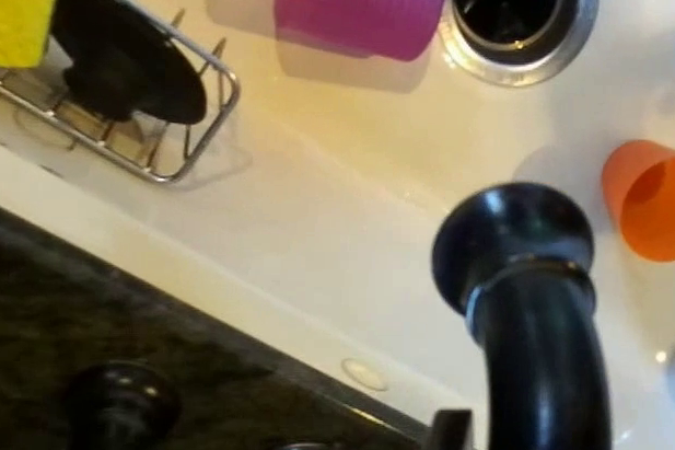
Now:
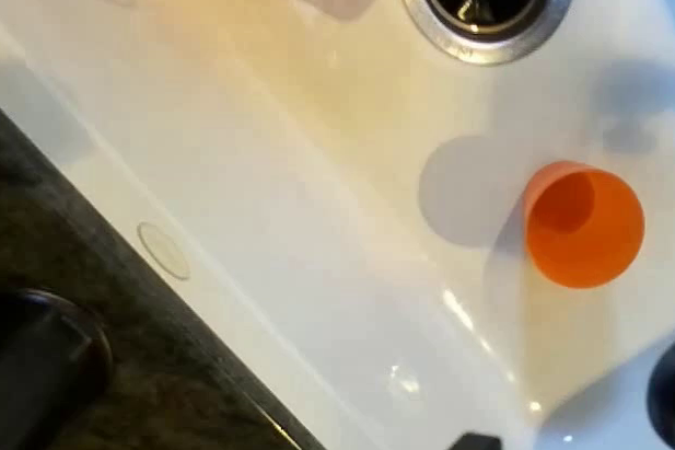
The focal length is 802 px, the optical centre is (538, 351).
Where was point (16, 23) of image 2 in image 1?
[203, 244]
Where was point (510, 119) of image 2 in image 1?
[570, 121]
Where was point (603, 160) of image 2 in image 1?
[662, 127]
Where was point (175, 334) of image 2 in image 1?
[400, 438]
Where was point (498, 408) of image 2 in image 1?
[631, 367]
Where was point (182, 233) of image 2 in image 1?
[370, 352]
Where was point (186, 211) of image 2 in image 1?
[363, 330]
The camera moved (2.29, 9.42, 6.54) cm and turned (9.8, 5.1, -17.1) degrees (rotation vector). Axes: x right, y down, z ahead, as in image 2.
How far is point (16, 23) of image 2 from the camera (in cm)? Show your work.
Match in image 1: (203, 244)
Lens distortion: small
Corrected for the turn = (203, 244) rotated by (-9.8, -5.1, 17.1) degrees = (152, 272)
Disparity in y = 272 - 23 = 249 px
Pixels from centre = 272 - 351 = -79 px
Depth = (focal length * move down - pixels from centre * move ahead) / disparity = (802 * 9.42 - (-79) * 6.54) / 249 = (7554.84 - (-516.66)) / 249 = 8071.5 / 249 = 32.4 cm
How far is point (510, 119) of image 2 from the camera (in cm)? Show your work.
Match in image 1: (570, 121)
Lens distortion: small
Corrected for the turn = (570, 121) rotated by (-9.8, -5.1, 17.1) degrees = (544, 271)
Disparity in y = 271 - 119 = 152 px
Pixels from centre = 271 - 351 = -80 px
Depth = (focal length * move down - pixels from centre * move ahead) / disparity = (802 * 9.42 - (-80) * 6.54) / 152 = (7554.84 - (-523.2)) / 152 = 8078.04 / 152 = 53.1 cm
